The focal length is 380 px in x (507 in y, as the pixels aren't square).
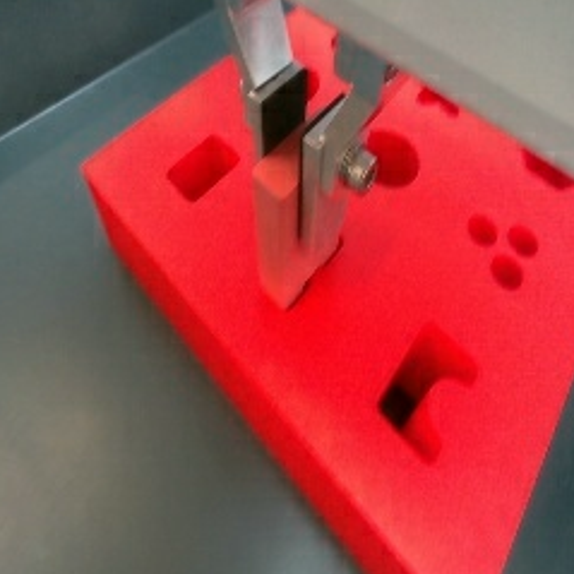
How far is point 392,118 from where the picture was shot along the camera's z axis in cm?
22.3

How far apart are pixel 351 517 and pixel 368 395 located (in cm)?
3.5

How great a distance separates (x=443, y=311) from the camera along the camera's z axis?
0.548ft

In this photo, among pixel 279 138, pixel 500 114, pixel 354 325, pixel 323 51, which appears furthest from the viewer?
pixel 323 51

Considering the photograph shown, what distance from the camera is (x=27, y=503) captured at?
0.550 feet

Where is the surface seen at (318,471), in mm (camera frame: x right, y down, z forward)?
(12, 54, 145)

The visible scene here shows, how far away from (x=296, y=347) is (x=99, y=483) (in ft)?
0.349

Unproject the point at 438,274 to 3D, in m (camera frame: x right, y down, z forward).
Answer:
(0.070, -0.004, 0.175)

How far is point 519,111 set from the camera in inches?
2.48

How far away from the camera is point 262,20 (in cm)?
11.9

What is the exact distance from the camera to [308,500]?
0.175 metres

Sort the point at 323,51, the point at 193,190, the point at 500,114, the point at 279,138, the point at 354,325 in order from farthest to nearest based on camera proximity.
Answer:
the point at 323,51, the point at 193,190, the point at 354,325, the point at 279,138, the point at 500,114

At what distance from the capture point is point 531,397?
15.1 cm

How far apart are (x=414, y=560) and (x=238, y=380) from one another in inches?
3.34

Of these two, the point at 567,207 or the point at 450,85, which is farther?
the point at 567,207

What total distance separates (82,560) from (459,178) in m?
0.230

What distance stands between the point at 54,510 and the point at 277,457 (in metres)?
0.103

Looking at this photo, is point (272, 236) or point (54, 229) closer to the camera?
point (272, 236)

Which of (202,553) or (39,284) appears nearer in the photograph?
(202,553)

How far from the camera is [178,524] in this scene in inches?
6.61

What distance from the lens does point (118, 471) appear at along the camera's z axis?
0.176m

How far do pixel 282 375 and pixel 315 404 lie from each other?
16 mm

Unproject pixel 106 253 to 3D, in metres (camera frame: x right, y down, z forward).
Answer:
(-0.112, -0.016, 0.230)
